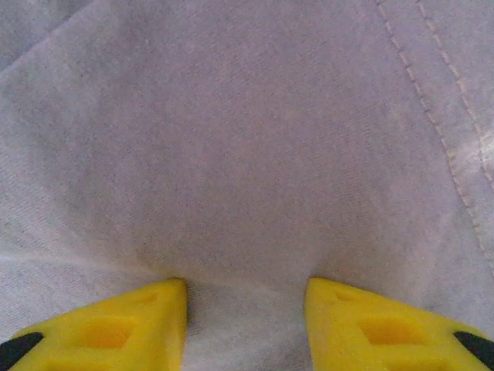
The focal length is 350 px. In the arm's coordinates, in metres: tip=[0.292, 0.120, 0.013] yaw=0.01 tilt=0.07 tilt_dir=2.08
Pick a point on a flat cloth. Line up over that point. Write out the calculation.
Flat cloth: pixel (226, 129)
Where the gripper would land: (248, 294)
Gap right in the image ≈ -0.006 m
Gap up in the image ≈ 0.046 m
Image right, in the arm's axes = (cos(yaw), sin(yaw)) = (cos(0.01), sin(0.01)) = (1.000, 0.010)
Image up, in the arm's axes = (-sin(yaw), cos(yaw)) = (-0.010, 1.000)
Move = gap right × image right + gap up × image up = -0.006 × (1.000, 0.010) + 0.046 × (-0.010, 1.000) = (-0.006, 0.046) m
Target = tip + move = (0.292, 0.120) + (-0.006, 0.046) = (0.286, 0.166) m
Distance to move = √((-0.006)² + 0.046²) = 0.046 m
Lined up already (within 0.02 m)? 0.046 ≥ 0.02, so no
